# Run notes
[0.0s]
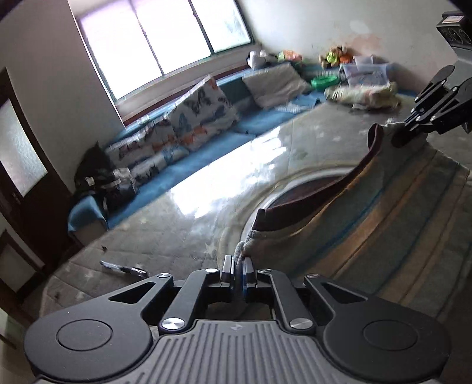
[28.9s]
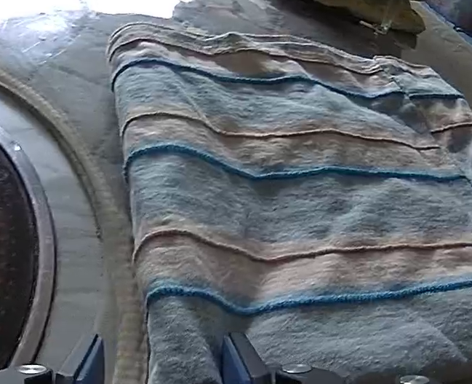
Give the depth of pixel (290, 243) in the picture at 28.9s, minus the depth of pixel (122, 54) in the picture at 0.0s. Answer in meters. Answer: -1.63 m
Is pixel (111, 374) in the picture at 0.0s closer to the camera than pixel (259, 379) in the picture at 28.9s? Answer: yep
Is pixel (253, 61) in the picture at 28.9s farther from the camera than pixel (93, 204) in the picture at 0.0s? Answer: nope
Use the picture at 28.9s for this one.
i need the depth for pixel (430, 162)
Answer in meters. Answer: 0.26 m
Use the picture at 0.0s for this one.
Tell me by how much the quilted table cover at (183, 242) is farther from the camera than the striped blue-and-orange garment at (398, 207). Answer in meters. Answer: 0.10 m
